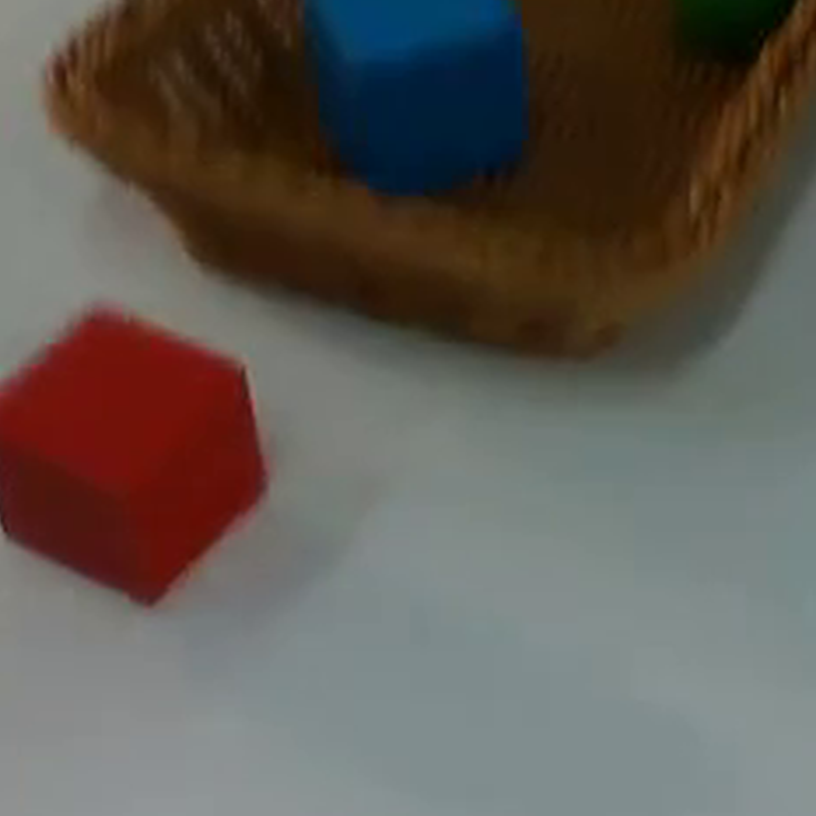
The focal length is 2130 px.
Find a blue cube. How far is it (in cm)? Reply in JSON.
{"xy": [418, 33], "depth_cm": 57.5}
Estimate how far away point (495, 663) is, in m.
0.51
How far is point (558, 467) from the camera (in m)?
0.55
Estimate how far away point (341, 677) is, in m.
0.51
